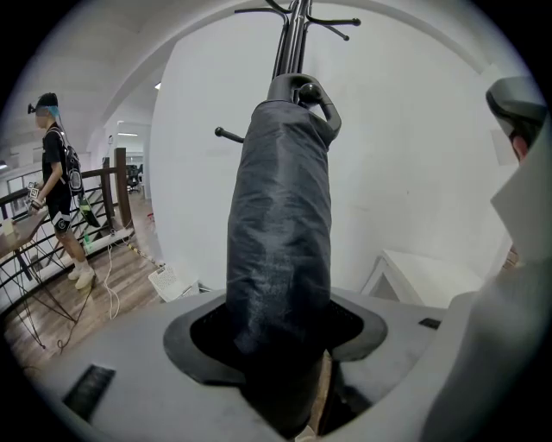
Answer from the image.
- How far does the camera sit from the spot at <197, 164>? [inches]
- ~24.0in
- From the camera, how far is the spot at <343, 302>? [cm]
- ~6.7cm
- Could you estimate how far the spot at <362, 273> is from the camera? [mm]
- ~536mm
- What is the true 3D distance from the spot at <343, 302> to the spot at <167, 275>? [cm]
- ~137.8cm
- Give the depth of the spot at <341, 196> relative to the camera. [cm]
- ~48.4cm
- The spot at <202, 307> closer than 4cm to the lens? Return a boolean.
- false
